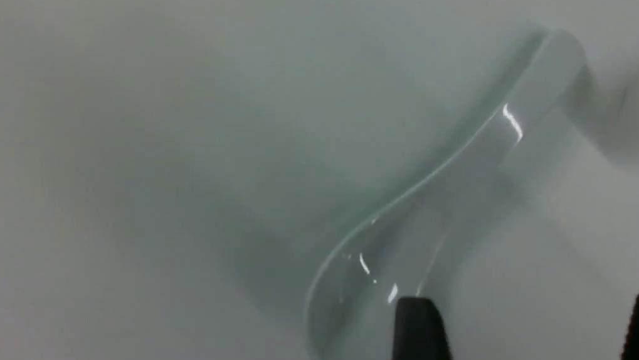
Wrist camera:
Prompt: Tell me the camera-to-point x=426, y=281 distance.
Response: 21.7 centimetres.

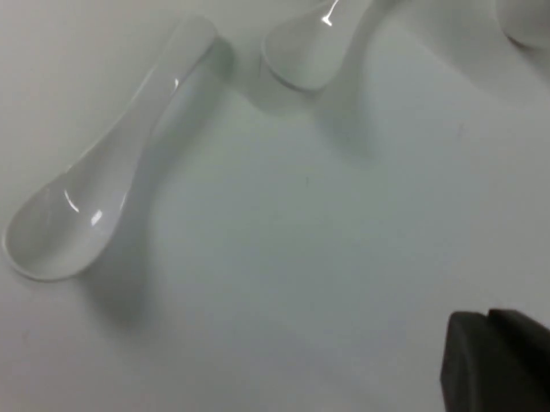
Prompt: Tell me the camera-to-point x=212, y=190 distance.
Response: 26.4 centimetres.

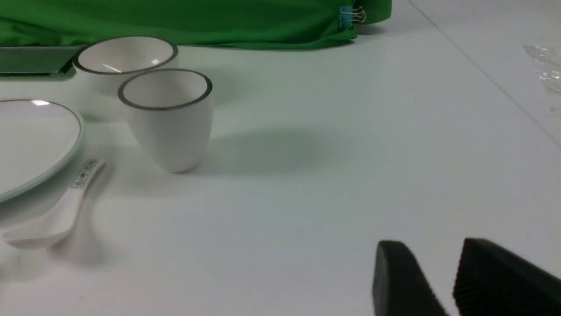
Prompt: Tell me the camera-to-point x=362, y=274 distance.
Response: 28.5 centimetres.

